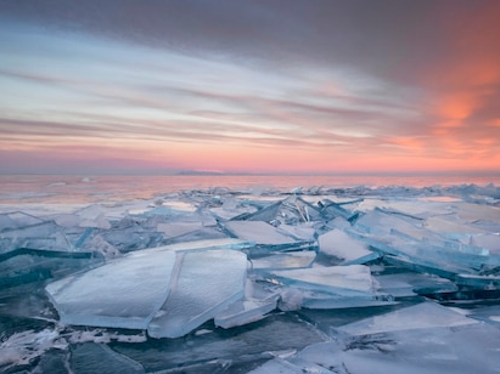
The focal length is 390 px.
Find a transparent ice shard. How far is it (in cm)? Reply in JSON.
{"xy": [21, 271], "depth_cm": 244.5}
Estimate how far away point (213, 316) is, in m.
1.842
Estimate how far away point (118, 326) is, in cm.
175.5
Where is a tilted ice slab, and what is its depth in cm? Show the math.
Pixel: (153, 290)
Opposite edges: (54, 302), (246, 276)
Size in the image = √((246 − 54)² + (302 − 276)²) = 194 px
True size ≈ 101.5 cm
Distance = focal length × true size / size in the image = 390 × 101.5 / 194 = 204.0 cm
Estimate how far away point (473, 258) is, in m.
2.513
